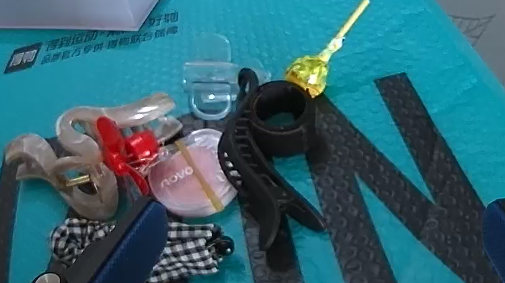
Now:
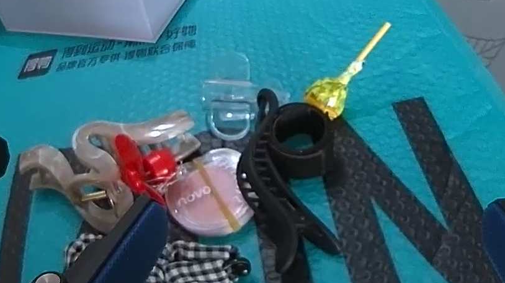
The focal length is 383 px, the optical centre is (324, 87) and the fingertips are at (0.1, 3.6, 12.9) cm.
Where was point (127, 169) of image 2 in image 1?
[109, 152]
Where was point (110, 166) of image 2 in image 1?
[93, 150]
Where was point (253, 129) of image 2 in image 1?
[234, 108]
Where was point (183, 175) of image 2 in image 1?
[166, 156]
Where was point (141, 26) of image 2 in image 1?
[124, 15]
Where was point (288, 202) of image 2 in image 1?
[270, 179]
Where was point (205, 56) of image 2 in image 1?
[186, 41]
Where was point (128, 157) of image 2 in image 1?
[109, 140]
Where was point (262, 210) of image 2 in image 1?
[244, 189]
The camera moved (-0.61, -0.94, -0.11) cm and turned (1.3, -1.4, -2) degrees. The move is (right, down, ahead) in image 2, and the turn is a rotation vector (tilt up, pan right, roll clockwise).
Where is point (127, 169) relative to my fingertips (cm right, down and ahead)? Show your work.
In image 1: (109, 152)
Lens distortion: too large to triangulate
Estimated depth ~ 18.4 cm
Right of the camera ~ -10.7 cm
Down from the camera ~ 4.4 cm
Offset = (right, down, depth) - fingertips = (-10.7, 4.4, 18.4) - (0.1, 3.6, 12.9) = (-10.8, 0.8, 5.5) cm
Would closing now pinch that exact spot? no
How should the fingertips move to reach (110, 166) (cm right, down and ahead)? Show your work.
In image 1: (93, 150)
Lens distortion: too large to triangulate
Estimated depth ~ 18.2 cm
Right of the camera ~ -11.7 cm
Down from the camera ~ 4.3 cm
Offset = (right, down, depth) - fingertips = (-11.7, 4.3, 18.2) - (0.1, 3.6, 12.9) = (-11.8, 0.7, 5.3) cm
Would closing now pinch that exact spot? no
